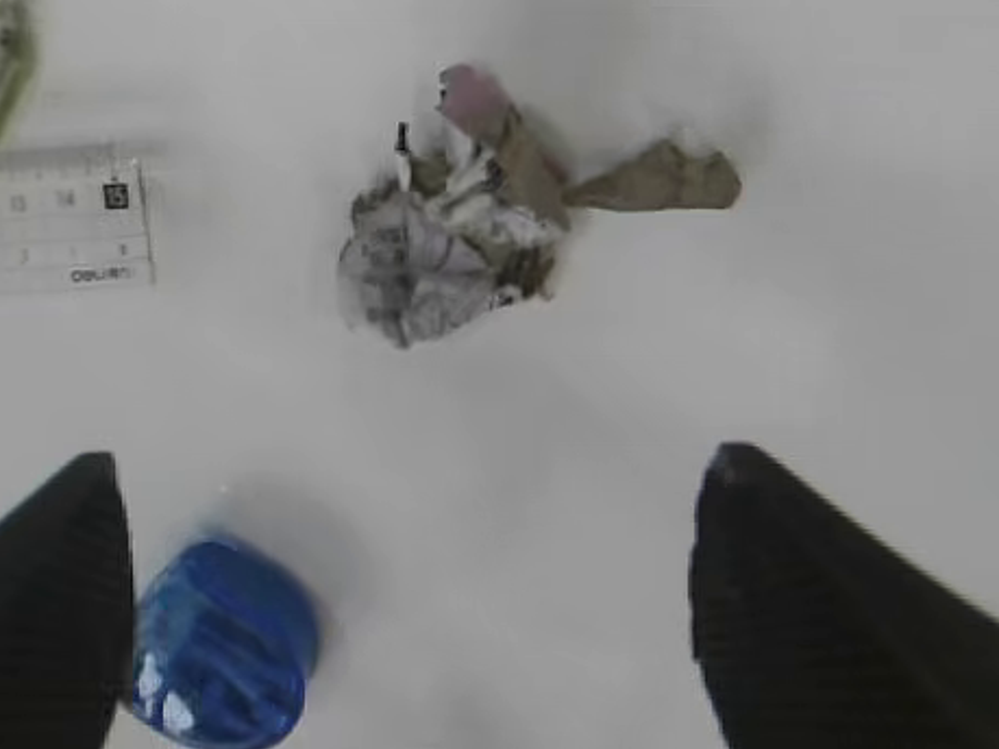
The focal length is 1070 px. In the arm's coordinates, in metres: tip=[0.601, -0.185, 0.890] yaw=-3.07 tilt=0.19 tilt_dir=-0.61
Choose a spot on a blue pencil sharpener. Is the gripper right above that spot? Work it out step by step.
Blue pencil sharpener: at (225, 621)
Where the gripper would land: (463, 253)
Gap right in the picture ≈ -0.047 m
Gap up in the picture ≈ -0.077 m
Picture right, in the arm's axes = (cos(yaw), sin(yaw)) = (cos(-3.07), sin(-3.07)) = (-0.997, -0.072)
Picture up, in the arm's axes = (-sin(yaw), cos(yaw)) = (0.072, -0.997)
Move = gap right × picture right + gap up × picture up = -0.047 × (-0.997, -0.072) + (-0.077) × (0.072, -0.997) = (0.041, 0.080) m
Goal = tip + move = (0.601, -0.185) + (0.041, 0.080) = (0.642, -0.105) m
Length of the move = √(0.041² + 0.080²) = 0.090 m
Lined up (within 0.02 m)? 0.090 ≥ 0.02, so no
